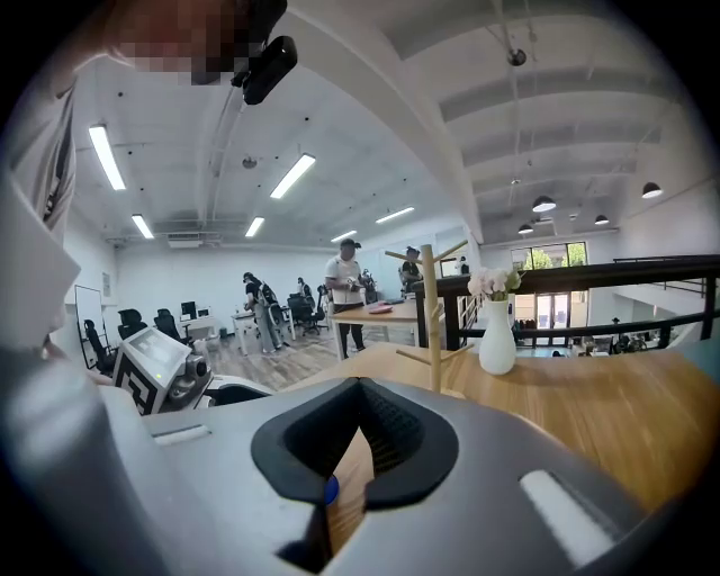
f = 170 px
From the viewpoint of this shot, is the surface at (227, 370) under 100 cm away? no
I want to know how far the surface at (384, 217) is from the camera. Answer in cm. 476.8 cm
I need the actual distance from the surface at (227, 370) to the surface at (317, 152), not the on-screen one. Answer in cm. 419.7 cm
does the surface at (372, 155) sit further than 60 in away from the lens yes
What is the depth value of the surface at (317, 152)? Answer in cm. 270.4 cm
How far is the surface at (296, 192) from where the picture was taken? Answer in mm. 3973 mm
